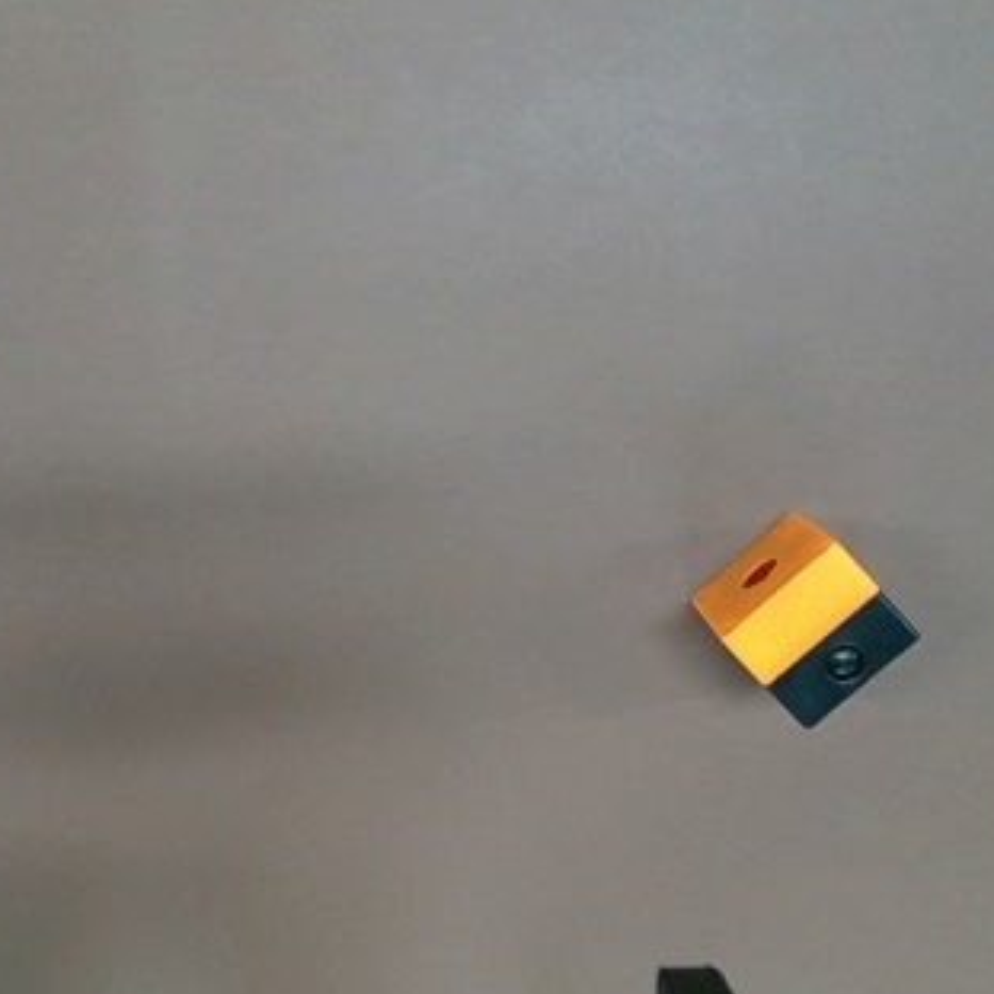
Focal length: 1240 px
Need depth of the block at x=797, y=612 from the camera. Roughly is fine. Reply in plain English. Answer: From the viewpoint of this photo, the block at x=797, y=612 is 59 cm away.
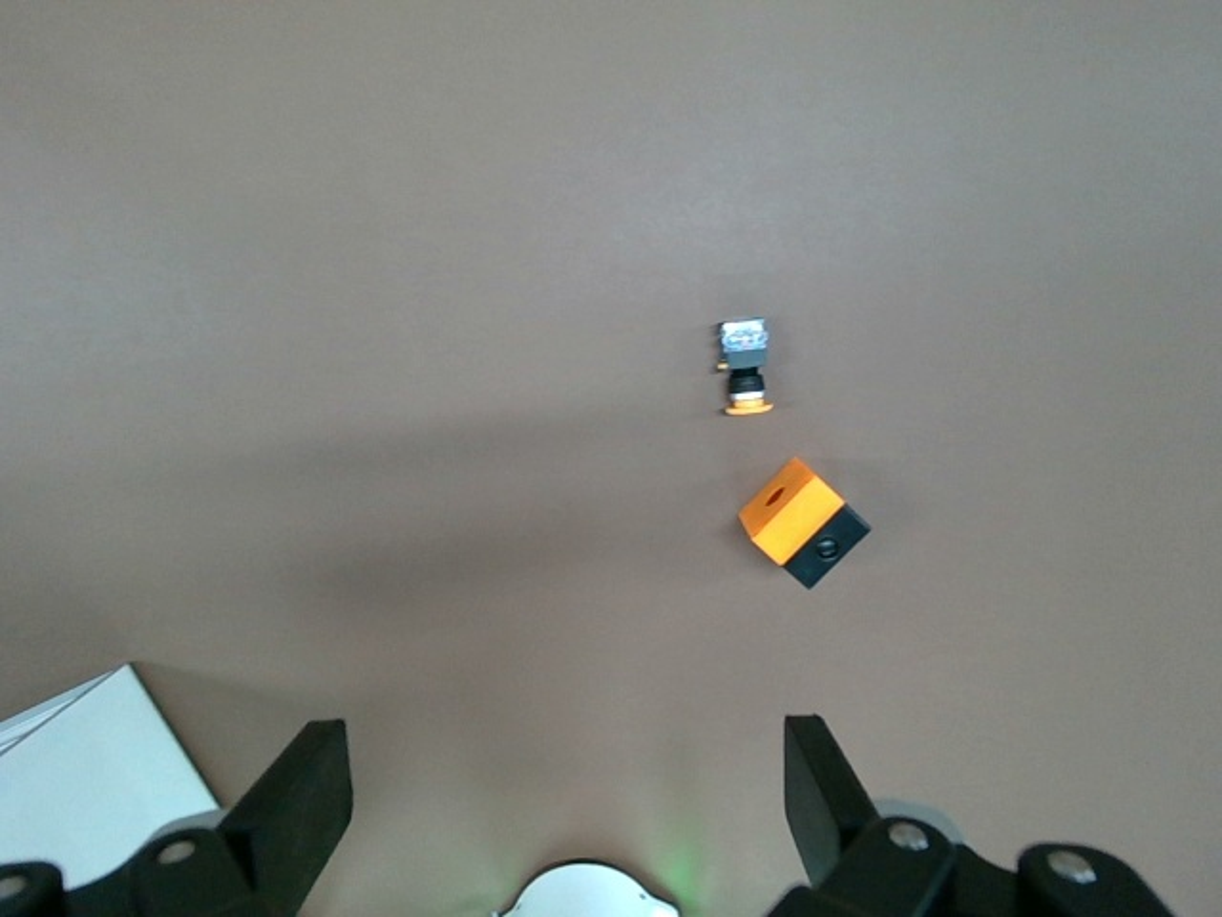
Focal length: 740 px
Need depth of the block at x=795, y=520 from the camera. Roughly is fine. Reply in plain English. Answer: From the viewpoint of this photo, the block at x=795, y=520 is 58 cm away.
